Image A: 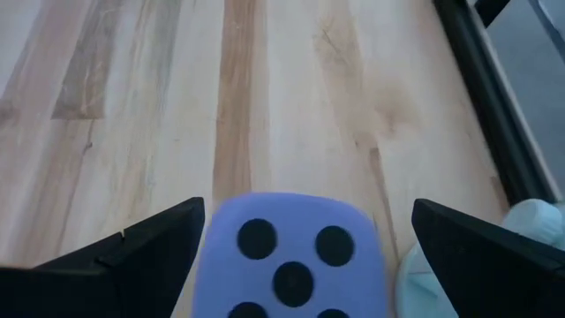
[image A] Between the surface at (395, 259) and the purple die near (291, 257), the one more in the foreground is the purple die near (291, 257).
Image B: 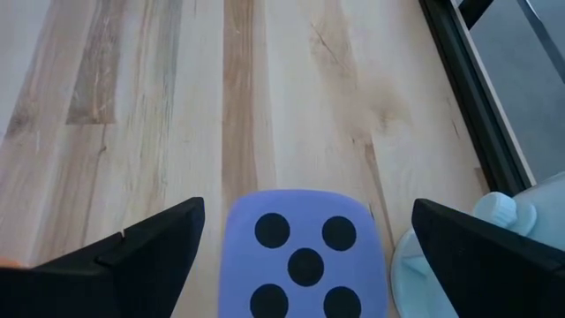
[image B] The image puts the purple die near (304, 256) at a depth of 13.6 cm.
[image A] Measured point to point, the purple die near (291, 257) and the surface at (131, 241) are 6.8 cm apart.
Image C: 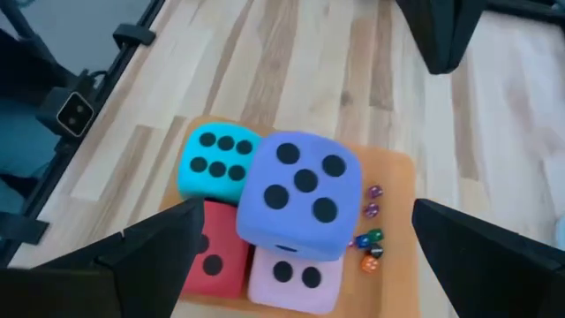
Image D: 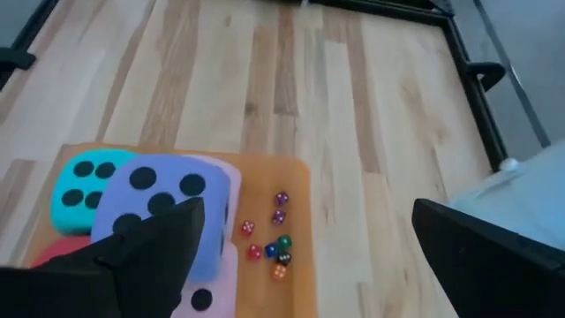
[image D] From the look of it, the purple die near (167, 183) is 19.2 cm from the camera.
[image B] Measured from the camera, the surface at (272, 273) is 13.2 cm away.
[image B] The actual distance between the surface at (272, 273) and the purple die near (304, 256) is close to 1.7 cm.
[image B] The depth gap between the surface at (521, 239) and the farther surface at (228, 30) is 22.5 cm.
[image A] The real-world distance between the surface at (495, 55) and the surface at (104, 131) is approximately 35.5 cm.
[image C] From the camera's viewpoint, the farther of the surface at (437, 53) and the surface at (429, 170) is the surface at (429, 170).
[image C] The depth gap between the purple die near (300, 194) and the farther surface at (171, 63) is 24.2 cm.
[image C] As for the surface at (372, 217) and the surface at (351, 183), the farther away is the surface at (372, 217).
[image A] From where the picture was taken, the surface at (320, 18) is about 29.3 cm away.
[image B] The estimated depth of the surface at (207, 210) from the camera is 22.2 cm.
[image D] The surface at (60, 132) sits 36.4 cm from the camera.
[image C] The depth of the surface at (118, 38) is 44.2 cm.
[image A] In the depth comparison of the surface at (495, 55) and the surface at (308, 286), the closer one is the surface at (308, 286).
